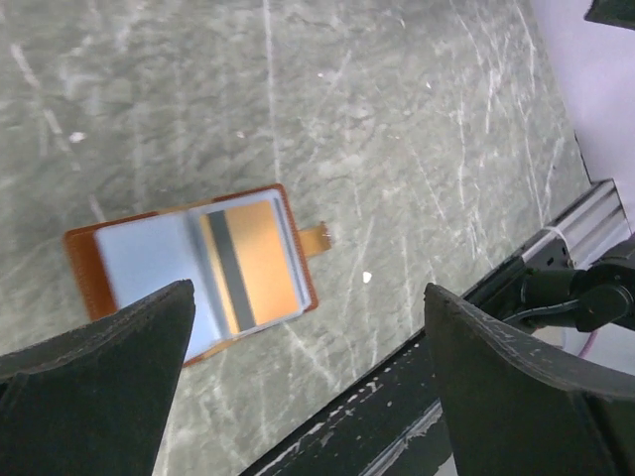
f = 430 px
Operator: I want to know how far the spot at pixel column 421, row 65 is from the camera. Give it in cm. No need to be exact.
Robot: 44 cm
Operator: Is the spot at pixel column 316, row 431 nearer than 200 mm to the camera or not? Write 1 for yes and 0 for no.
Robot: 0
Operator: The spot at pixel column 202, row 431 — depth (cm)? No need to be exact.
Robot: 29 cm
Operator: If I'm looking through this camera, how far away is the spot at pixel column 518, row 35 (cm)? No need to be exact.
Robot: 55 cm
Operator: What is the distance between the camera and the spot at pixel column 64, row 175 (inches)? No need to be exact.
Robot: 11 in
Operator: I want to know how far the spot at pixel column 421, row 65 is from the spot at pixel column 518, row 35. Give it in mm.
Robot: 201 mm
